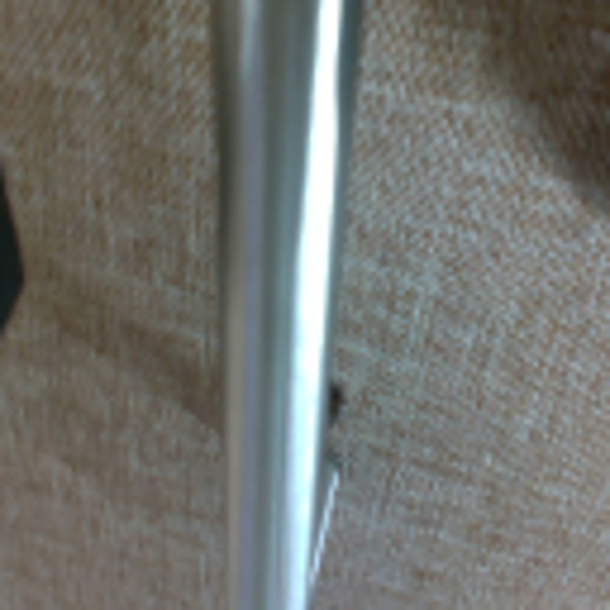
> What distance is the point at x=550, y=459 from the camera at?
Its depth is about 10.6 cm.
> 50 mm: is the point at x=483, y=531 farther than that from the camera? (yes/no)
yes
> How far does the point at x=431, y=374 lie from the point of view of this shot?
I'd say 10.3 cm.
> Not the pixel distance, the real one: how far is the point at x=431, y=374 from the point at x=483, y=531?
Roughly 3.0 cm in a straight line.
